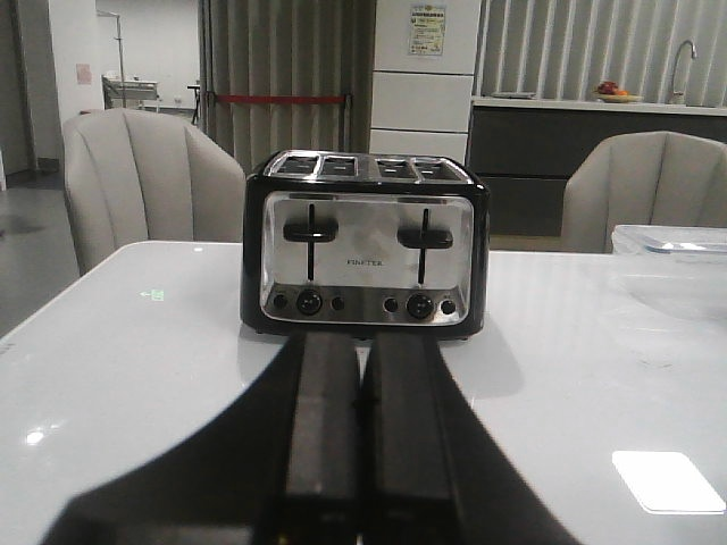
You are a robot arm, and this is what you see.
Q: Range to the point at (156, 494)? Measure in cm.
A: 6.2
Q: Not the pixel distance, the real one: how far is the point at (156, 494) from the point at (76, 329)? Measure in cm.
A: 61.1
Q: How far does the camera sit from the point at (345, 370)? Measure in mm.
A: 102
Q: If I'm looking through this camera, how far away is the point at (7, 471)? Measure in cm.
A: 38.5
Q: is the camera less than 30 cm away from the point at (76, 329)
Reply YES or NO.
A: NO
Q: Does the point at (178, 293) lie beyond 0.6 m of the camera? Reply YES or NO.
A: YES
